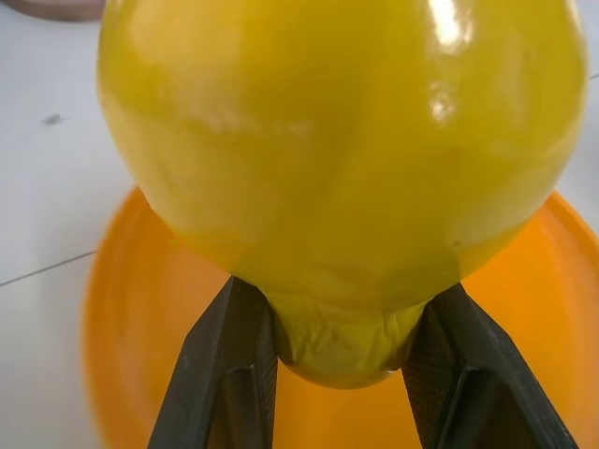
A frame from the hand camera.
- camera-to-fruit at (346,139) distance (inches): 2.5
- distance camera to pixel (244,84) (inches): 2.6
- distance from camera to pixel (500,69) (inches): 2.5
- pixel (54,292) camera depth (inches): 5.8
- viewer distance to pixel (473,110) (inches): 2.5
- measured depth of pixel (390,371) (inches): 2.9
